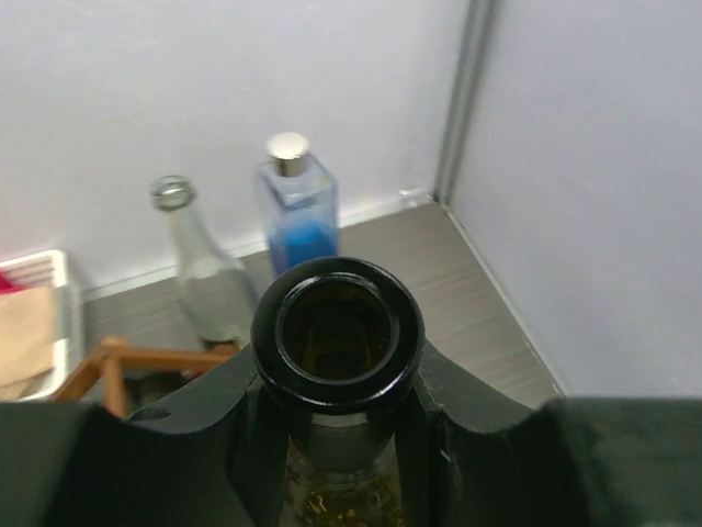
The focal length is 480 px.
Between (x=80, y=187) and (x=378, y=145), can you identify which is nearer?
(x=80, y=187)

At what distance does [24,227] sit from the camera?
1.910 ft

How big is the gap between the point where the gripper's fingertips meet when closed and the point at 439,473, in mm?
84

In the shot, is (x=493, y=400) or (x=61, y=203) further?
(x=61, y=203)

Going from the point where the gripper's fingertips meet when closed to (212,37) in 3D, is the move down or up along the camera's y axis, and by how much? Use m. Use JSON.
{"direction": "up", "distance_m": 0.254}

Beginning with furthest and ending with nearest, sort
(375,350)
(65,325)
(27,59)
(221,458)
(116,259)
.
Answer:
1. (116,259)
2. (65,325)
3. (27,59)
4. (375,350)
5. (221,458)

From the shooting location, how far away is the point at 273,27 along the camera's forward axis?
0.508 meters

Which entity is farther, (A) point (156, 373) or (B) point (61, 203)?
(B) point (61, 203)

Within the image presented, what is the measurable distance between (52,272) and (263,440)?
65.9 cm

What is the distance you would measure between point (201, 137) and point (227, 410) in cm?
55.4

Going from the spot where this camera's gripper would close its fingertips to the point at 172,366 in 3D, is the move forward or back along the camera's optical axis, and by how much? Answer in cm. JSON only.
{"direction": "forward", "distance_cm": 25.4}

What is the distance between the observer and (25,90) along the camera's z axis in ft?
1.534

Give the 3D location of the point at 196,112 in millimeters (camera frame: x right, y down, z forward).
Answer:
(-178, -174, 548)

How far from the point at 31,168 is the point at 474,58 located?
54.6 cm

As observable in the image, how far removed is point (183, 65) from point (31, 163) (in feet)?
0.672

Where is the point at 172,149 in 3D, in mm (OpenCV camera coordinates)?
(-215, -137, 573)

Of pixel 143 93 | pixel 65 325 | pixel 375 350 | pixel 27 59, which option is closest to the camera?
pixel 375 350

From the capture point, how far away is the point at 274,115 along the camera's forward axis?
1.928ft

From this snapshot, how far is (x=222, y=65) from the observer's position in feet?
1.700

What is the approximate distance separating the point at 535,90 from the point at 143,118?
0.440 meters

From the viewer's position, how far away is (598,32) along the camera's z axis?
428 millimetres

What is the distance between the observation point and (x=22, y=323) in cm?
55.9

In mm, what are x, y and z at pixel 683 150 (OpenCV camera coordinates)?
(269, -91, 381)

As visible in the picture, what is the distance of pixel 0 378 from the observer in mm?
520

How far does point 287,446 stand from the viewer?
0.405 feet

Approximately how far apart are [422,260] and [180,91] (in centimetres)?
39.6

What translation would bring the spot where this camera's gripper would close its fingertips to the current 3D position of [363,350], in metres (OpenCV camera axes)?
(0.007, 0.002, -0.031)
